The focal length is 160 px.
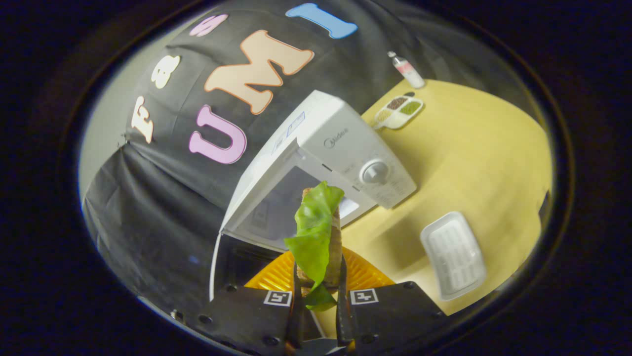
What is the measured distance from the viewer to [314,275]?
0.288 ft

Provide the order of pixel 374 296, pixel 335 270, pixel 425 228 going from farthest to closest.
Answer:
pixel 425 228, pixel 335 270, pixel 374 296

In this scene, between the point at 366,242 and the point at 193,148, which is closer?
the point at 366,242

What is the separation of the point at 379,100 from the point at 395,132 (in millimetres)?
288

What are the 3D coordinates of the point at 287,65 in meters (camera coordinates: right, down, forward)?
(-0.115, -0.503, 0.440)

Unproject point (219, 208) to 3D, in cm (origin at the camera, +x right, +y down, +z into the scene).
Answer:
(-53.9, 16.7, 74.3)

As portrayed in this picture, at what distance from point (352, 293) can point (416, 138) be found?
1.409 ft

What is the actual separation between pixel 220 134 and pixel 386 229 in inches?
29.75

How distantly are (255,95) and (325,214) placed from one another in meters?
0.62

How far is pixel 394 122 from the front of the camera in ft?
1.41

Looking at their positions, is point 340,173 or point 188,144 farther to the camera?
point 188,144

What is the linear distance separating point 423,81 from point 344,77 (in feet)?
1.07

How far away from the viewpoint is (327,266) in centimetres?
10.0

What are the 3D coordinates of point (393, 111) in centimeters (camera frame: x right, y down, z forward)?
(26.5, -27.6, 45.3)

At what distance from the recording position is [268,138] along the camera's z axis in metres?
0.66

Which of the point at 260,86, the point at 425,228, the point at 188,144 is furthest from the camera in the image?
the point at 188,144

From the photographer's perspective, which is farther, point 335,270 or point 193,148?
point 193,148

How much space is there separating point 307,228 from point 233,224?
0.693ft

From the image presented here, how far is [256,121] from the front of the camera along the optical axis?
59.7 centimetres

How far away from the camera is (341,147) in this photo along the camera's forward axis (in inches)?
7.79

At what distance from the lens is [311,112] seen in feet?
0.73

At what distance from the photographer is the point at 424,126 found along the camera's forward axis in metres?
0.34

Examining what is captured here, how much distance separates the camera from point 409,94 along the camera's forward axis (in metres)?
0.45
